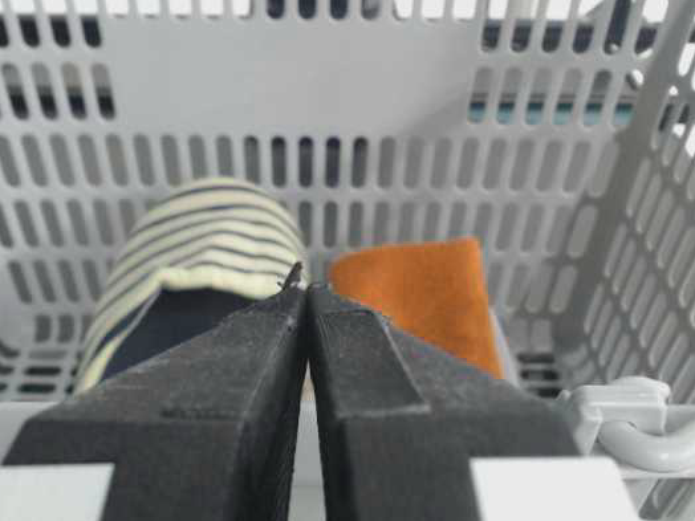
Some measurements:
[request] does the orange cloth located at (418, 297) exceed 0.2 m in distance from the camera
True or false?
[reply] True.
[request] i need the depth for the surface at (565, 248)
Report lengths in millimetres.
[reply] Roughly 531 mm.
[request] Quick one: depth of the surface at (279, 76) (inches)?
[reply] Roughly 17.9 in.
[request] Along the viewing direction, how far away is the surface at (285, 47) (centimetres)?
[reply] Roughly 44.2 cm.
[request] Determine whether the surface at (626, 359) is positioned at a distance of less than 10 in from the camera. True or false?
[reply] False.
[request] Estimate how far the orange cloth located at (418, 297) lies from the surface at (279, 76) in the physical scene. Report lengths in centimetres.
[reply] Roughly 14.1 cm.
